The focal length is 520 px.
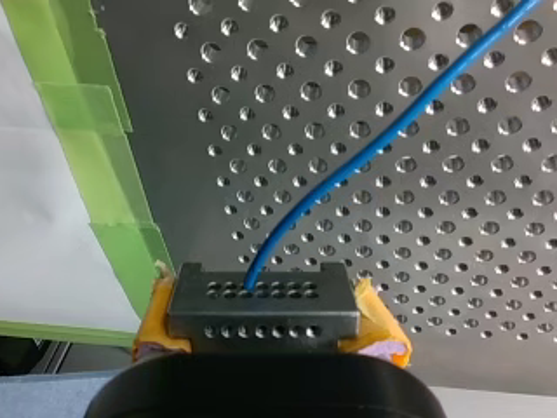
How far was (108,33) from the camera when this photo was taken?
223 mm

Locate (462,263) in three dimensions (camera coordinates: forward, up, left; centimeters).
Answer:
(29.2, -3.0, -10.0)

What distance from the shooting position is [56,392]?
41.8cm

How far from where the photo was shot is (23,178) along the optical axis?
298mm

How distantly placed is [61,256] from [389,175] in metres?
0.224

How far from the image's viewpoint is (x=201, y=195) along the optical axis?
282 mm

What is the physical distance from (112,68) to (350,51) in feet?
0.348

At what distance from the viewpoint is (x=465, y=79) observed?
0.215 meters

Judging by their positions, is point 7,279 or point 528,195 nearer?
point 528,195

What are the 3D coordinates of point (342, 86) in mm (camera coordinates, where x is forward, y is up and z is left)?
(224, 52, -27)

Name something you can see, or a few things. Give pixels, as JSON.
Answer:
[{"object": "black block", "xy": [265, 314]}]

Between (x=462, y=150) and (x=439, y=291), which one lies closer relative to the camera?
(x=462, y=150)

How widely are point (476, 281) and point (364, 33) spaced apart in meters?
0.160

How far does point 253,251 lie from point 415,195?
10.0cm

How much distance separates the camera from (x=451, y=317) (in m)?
0.321

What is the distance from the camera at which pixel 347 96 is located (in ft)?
0.743

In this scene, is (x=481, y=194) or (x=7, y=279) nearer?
(x=481, y=194)

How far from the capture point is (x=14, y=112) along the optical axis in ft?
0.867
